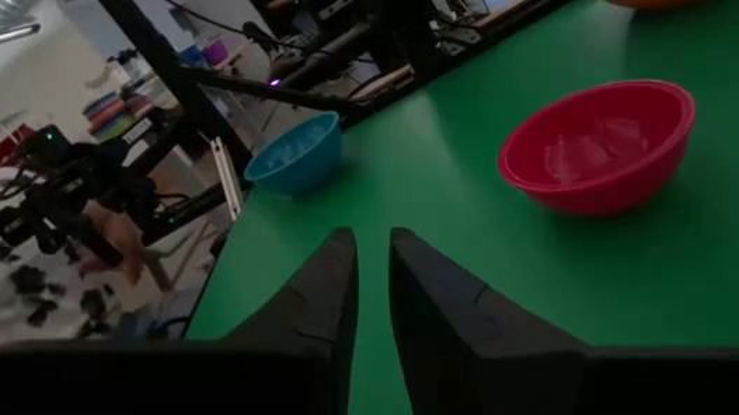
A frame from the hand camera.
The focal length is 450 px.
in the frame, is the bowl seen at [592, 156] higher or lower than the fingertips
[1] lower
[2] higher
2
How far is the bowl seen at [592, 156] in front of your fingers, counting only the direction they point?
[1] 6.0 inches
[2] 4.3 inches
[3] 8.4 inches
3
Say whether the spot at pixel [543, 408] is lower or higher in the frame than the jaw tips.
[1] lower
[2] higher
1
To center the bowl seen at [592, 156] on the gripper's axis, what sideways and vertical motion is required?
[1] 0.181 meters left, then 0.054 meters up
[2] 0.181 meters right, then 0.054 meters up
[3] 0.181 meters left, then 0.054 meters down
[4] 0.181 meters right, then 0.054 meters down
4
